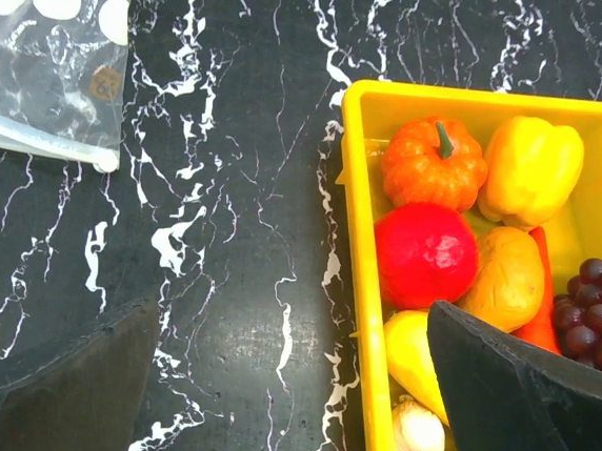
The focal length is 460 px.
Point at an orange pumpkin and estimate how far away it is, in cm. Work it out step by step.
Pixel: (434, 160)
Edges: (382, 157), (487, 166)
Apparent size = √((487 − 382)² + (166 − 157)²) = 105 px
Real size ≈ 8.1 cm
Depth = focal length × real size / apparent size = 460 × 8.1 / 105 = 35.5 cm
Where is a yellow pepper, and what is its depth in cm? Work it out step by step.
Pixel: (534, 169)
Edges: (486, 162), (575, 184)
Apparent size = √((575 − 486)² + (184 − 162)²) = 92 px
Real size ≈ 7.0 cm
Depth = focal length × real size / apparent size = 460 × 7.0 / 92 = 35.0 cm
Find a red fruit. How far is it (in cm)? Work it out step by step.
Pixel: (424, 253)
Edges: (378, 260), (477, 249)
Apparent size = √((477 − 378)² + (260 − 249)²) = 100 px
Real size ≈ 6.8 cm
Depth = focal length × real size / apparent size = 460 × 6.8 / 100 = 31.3 cm
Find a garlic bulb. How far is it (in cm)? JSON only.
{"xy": [417, 435], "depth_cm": 29.0}
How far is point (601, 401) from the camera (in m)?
0.068
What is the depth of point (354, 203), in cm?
31.4
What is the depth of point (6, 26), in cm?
35.9
